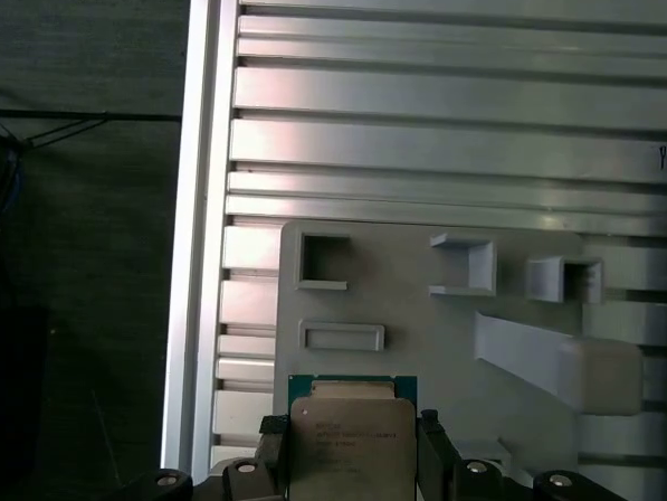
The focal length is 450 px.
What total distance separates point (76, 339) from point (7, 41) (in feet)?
2.787

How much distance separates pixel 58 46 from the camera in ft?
3.993

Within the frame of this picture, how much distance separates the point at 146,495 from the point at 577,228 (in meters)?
0.328

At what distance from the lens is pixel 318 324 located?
30.4 cm

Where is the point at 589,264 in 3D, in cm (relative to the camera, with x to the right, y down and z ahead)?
(16.4, 0.9, 28.5)

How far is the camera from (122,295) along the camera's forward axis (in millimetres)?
1162

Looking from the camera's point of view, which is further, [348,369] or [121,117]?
[121,117]

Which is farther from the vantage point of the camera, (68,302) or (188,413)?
(68,302)

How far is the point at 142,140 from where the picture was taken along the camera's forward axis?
1.196 metres

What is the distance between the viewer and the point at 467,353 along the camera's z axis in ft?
1.031

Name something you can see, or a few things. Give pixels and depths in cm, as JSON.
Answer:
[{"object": "cpu", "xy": [352, 454], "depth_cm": 14.8}, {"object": "grey fixture", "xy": [417, 321], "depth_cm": 31.5}]

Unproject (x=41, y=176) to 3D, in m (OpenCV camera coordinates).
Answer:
(-0.794, -0.202, 1.185)

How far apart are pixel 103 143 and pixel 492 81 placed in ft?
3.774

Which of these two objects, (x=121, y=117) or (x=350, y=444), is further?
(x=121, y=117)

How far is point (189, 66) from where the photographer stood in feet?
1.087

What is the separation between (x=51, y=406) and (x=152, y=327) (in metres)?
0.334

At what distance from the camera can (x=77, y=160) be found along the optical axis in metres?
1.190

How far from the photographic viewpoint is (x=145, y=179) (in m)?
1.188
